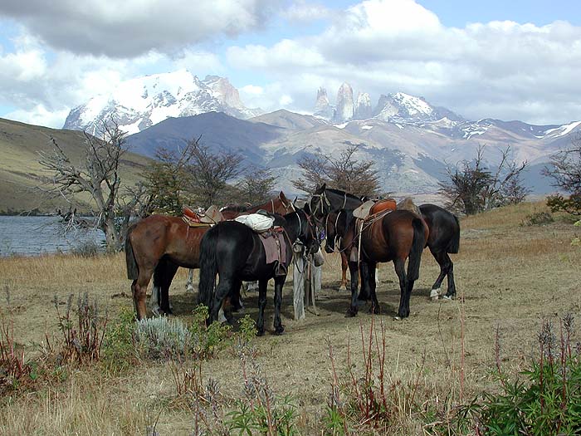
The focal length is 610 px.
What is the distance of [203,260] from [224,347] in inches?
72.7

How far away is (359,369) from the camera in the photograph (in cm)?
650

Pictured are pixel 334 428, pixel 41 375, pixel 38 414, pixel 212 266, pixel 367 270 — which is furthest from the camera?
pixel 367 270

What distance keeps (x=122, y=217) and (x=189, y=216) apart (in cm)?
1869

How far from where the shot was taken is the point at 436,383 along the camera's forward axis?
5.50 m

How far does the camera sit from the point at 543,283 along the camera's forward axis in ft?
40.4

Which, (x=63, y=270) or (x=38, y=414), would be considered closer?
(x=38, y=414)

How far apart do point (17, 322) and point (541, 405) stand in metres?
8.94

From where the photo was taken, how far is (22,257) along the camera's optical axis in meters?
22.4

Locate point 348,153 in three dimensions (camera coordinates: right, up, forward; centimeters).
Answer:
(544, 611, 5753)

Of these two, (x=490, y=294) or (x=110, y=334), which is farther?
(x=490, y=294)

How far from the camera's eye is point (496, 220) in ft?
115

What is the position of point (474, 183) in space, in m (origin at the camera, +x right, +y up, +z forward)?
(16.43, 3.04, 54.50)

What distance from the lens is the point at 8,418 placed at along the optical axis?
5.09m

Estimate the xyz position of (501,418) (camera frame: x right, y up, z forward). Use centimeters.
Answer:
(133, -126, 385)

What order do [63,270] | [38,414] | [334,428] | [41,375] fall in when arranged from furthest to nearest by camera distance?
[63,270]
[41,375]
[38,414]
[334,428]

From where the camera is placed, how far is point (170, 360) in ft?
22.1

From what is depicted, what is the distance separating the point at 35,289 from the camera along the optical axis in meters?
14.3

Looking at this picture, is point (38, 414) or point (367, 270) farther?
point (367, 270)

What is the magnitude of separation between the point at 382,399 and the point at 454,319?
4.90 m

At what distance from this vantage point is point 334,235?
11.9 metres

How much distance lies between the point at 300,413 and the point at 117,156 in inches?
866

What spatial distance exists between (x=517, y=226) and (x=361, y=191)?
1860cm
